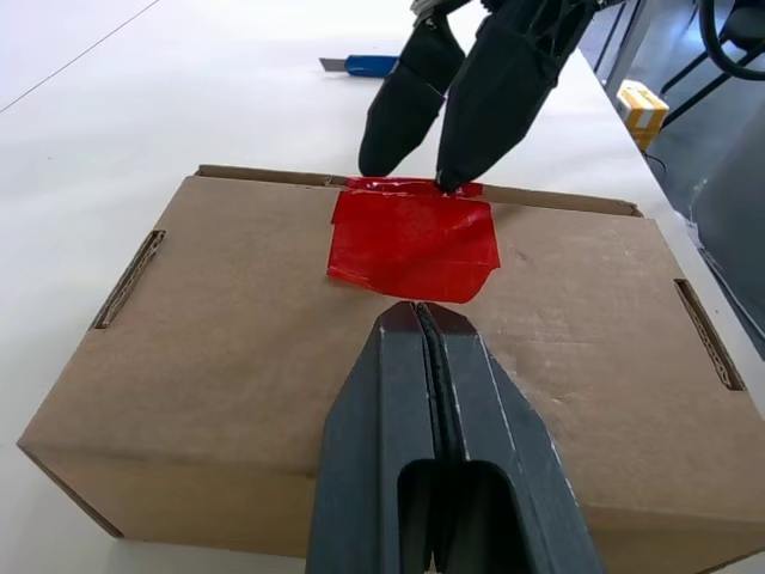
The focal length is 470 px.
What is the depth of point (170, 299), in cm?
10.8
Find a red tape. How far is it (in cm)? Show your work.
Position in the image: (408, 242)
Endpoints: (333, 230), (496, 247)
Apparent size = √((496 - 333)² + (247 - 230)²) = 164 px
Real size ≈ 4.3 cm
Distance = focal length · real size / apparent size = 470 · 4.3 / 164 = 12.3 cm
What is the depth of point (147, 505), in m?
0.100
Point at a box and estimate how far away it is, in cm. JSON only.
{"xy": [176, 427], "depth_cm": 8.7}
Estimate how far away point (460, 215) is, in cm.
12.9
